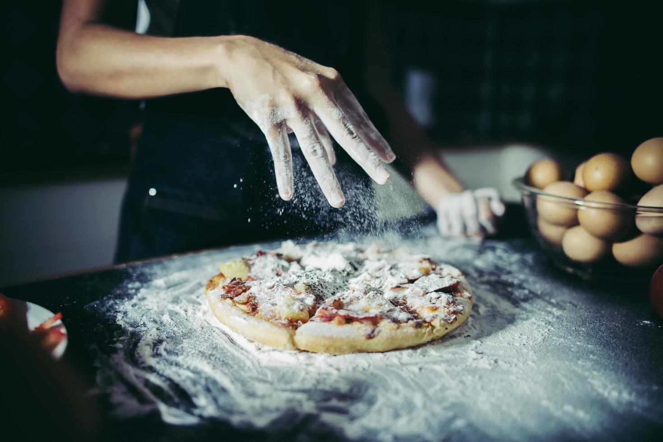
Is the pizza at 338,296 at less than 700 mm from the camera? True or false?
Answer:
True.
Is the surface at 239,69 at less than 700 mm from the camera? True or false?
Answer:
True.
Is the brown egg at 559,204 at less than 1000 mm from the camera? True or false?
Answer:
True.
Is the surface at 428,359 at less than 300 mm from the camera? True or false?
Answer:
False.
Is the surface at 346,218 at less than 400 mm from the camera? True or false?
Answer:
False.
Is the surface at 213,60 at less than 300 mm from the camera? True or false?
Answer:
False.
